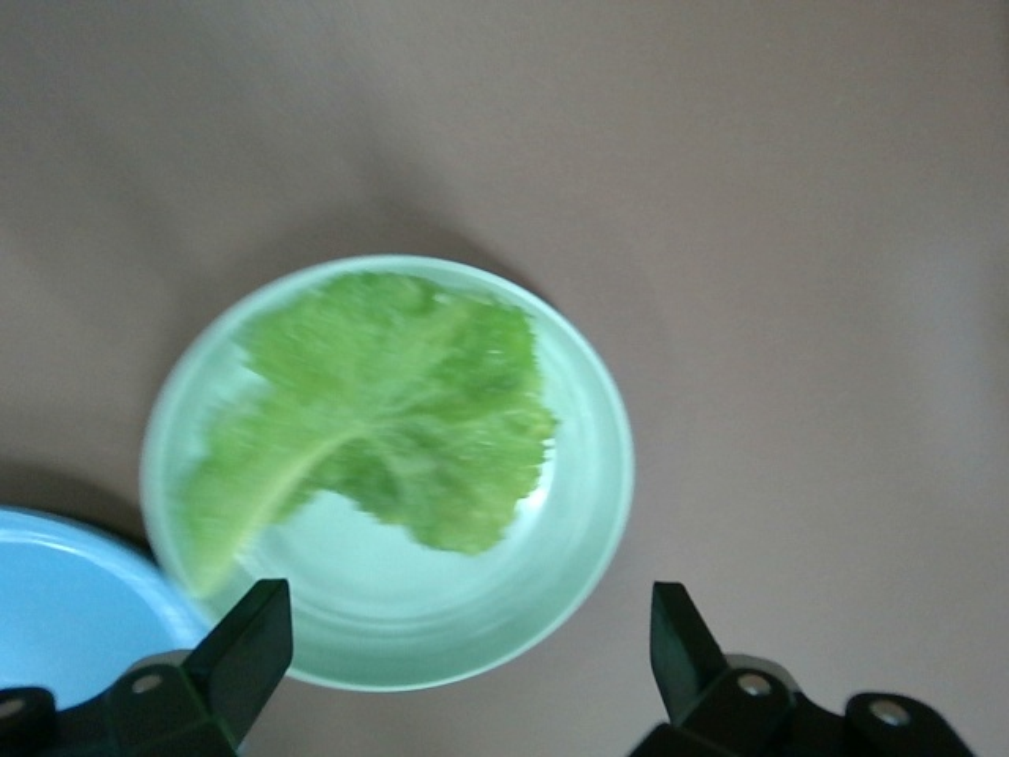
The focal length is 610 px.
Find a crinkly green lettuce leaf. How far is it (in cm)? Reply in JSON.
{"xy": [385, 418], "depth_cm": 25.3}
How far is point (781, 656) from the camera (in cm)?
35.4
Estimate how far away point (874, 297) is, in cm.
30.0
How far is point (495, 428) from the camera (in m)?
0.262
